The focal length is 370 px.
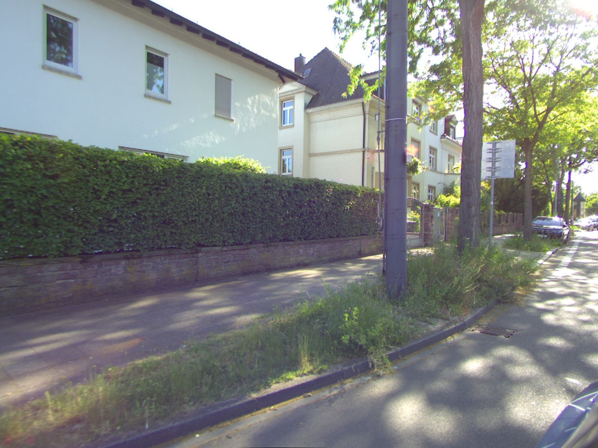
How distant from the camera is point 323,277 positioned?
7.75m

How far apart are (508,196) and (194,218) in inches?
1552

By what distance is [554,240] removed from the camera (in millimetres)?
19994

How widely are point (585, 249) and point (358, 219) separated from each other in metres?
13.8

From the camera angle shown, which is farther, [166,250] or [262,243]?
[262,243]

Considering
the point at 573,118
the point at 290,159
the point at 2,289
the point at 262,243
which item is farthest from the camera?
the point at 290,159

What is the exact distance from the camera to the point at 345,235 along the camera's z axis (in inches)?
426

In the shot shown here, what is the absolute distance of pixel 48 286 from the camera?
4804 mm

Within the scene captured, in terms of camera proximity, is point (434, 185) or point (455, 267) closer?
point (455, 267)

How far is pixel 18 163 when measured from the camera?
4404 millimetres

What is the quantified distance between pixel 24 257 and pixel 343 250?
7843 mm

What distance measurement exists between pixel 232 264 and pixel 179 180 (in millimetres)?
2012

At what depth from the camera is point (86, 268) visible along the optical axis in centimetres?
516

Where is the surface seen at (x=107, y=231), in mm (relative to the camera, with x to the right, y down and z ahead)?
(-2874, 112, 5437)

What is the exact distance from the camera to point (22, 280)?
455 centimetres

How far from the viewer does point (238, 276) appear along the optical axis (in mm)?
7501

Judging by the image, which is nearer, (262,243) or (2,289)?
(2,289)

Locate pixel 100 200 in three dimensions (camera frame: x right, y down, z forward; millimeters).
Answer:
(-2896, -333, 5284)

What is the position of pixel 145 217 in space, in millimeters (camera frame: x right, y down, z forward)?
(-2445, -106, 5808)

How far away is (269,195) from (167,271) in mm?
2783

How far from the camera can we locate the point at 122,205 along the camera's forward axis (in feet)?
18.0

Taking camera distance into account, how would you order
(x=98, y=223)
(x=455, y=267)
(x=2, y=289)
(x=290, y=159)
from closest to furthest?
(x=2, y=289) < (x=98, y=223) < (x=455, y=267) < (x=290, y=159)

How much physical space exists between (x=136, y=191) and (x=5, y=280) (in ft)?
6.58
